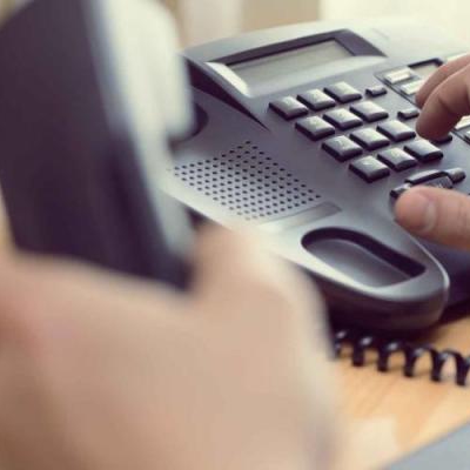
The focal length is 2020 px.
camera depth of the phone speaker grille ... 1009 mm
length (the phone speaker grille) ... 73 mm
